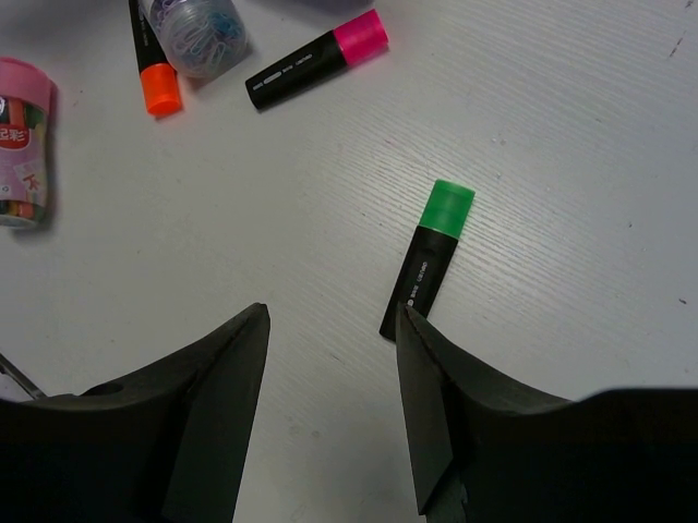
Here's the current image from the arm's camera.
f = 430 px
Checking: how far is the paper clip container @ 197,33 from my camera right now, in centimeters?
28.2cm
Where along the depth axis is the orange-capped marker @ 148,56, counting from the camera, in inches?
12.7in
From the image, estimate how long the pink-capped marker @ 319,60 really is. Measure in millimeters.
104mm
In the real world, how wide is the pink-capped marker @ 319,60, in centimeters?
2.7cm
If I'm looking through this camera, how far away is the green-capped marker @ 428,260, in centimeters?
26.2cm
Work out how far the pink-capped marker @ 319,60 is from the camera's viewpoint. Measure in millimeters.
291mm
